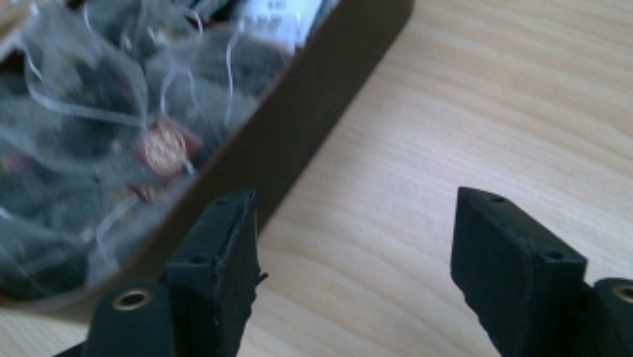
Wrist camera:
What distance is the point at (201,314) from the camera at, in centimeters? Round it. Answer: Looks like 7 centimeters.
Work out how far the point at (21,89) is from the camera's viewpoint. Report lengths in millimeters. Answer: I'd estimate 179 millimeters.
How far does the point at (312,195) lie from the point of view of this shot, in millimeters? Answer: Estimated at 190 millimeters.
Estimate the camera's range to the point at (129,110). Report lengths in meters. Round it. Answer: Depth: 0.16 meters.
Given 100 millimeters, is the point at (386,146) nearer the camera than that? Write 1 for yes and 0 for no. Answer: 0
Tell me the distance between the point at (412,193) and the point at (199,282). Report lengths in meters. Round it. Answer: About 0.13 meters, straight-line.
